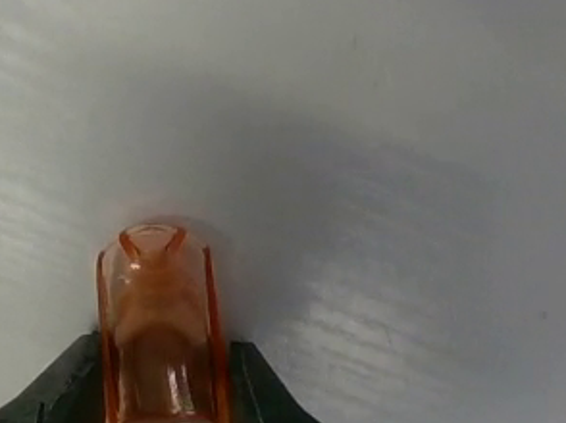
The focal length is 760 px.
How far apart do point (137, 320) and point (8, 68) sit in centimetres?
4.8

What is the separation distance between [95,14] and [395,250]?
0.218 ft

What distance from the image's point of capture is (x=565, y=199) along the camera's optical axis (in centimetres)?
13.9

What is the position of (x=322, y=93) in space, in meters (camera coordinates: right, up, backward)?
(0.006, 0.019, -0.127)

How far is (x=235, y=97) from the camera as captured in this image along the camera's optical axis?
4.94 inches

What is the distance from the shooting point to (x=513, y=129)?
132mm

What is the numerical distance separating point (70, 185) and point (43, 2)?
0.031 m

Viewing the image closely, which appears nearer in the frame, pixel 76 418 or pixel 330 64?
pixel 76 418

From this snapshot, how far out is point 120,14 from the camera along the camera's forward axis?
118 mm

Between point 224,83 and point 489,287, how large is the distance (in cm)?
6.3

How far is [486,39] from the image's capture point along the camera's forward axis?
12.6 centimetres

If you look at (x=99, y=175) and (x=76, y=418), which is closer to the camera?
(x=76, y=418)

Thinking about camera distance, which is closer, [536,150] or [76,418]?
[76,418]

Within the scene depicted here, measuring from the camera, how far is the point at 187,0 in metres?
0.119

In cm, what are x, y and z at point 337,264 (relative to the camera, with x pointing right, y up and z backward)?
(1.0, -1.0, -14.0)

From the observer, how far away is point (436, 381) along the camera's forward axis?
6.03 inches

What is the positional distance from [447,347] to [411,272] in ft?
0.062

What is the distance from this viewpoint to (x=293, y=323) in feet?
0.475

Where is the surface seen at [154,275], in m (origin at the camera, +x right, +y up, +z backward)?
(-0.022, -0.011, -0.130)

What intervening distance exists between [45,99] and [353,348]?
0.244 feet

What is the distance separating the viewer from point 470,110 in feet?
0.428
